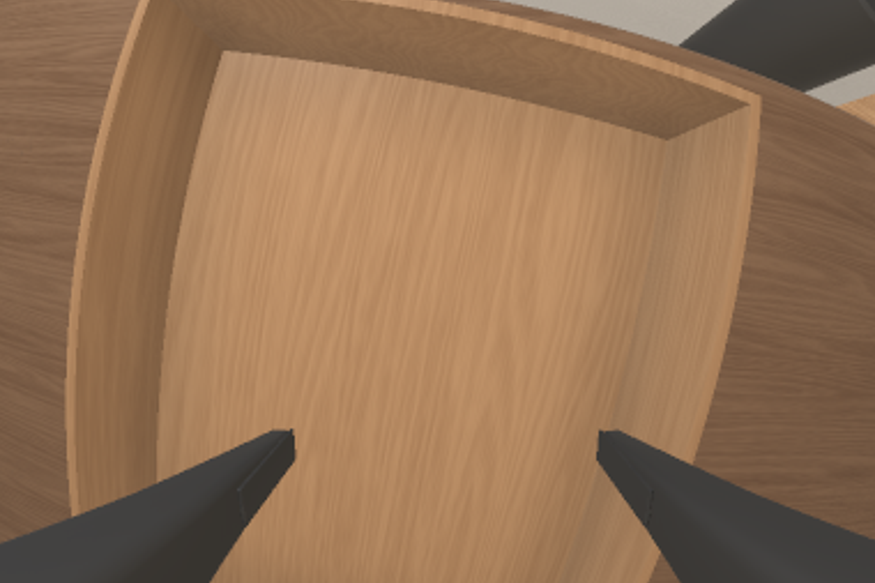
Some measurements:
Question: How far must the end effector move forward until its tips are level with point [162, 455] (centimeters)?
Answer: Around 5.3 centimeters to go.

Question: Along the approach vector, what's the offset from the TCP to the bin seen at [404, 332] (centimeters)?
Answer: Something like 5.7 centimeters.

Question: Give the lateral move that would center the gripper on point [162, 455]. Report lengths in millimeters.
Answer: Something like 129 millimeters to the left.

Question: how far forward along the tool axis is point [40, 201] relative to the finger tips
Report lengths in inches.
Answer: 2.1 inches in the pointing direction.

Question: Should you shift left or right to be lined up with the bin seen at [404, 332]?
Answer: Pretty sure it's left.

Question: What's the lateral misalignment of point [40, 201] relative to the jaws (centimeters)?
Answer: Estimate: 19.8 centimeters to the left.

